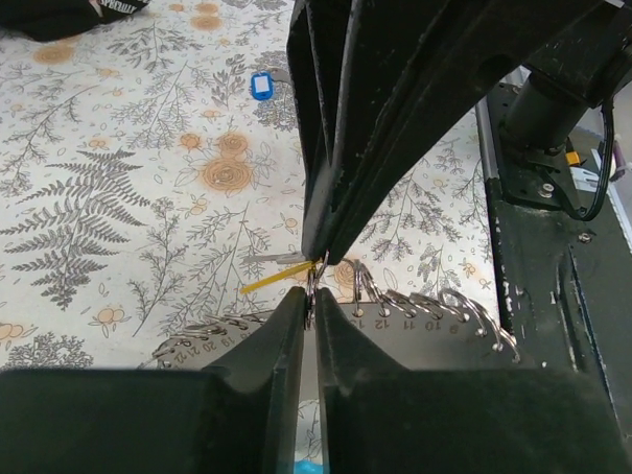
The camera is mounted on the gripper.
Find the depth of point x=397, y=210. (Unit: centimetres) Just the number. 35.1
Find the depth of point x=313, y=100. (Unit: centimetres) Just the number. 14.0
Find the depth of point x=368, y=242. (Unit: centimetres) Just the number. 32.5
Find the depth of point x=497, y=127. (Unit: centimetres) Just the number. 43.0
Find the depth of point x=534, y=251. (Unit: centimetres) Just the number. 33.6
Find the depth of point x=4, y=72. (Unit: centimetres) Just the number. 41.1
